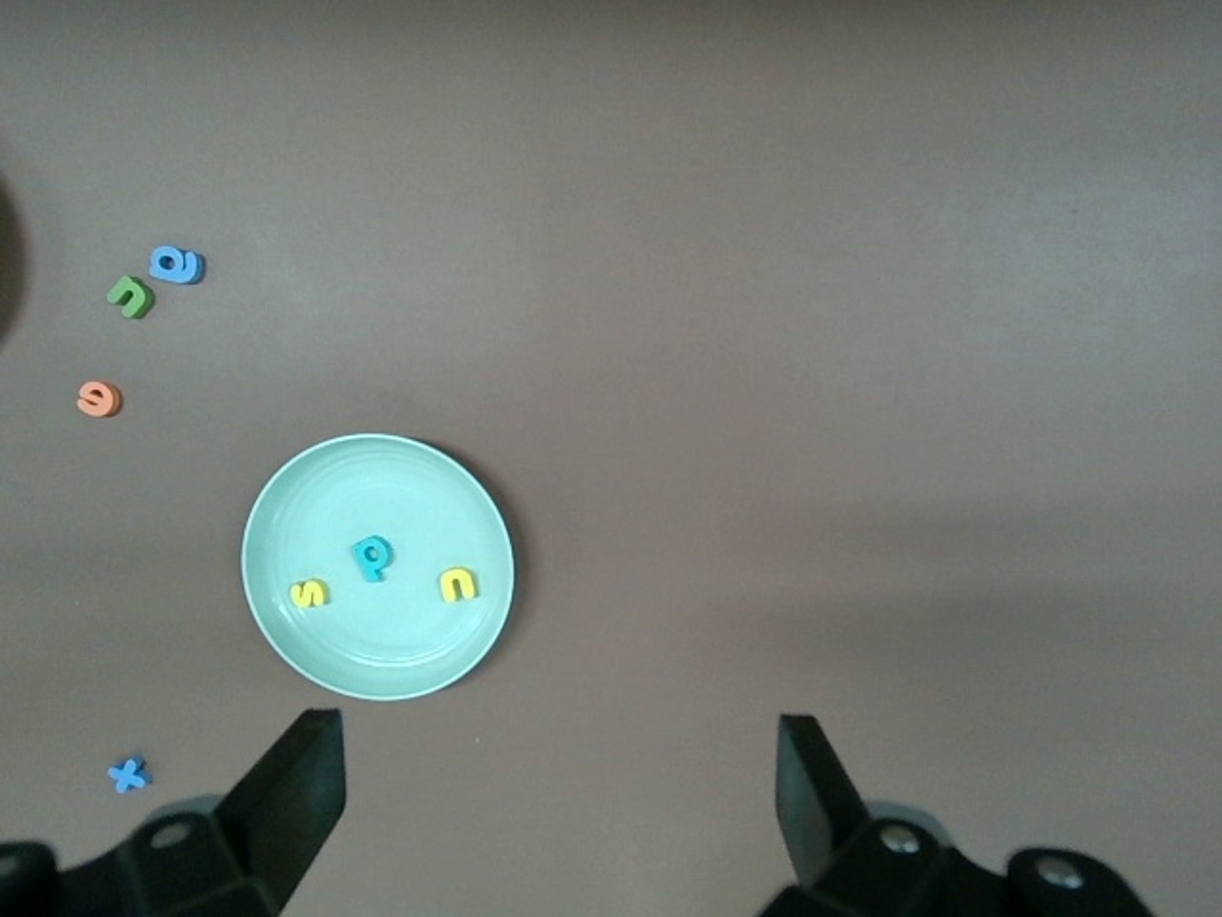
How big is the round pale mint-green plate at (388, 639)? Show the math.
Physical size ≈ 19.6 cm
Edge pixels: (243, 567), (512, 567)
Size in the image = 512 - 243 = 269 px
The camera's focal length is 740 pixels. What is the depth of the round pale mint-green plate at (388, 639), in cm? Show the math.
Depth = focal length · physical size / size in the image = 740 · 19.6 / 269 = 53.9 cm
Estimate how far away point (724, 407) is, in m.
0.538
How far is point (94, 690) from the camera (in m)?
0.578
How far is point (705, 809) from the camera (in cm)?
57.7
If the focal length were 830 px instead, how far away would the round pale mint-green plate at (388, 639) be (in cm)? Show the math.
Depth = focal length · physical size / size in the image = 830 · 19.6 / 269 = 60.5 cm
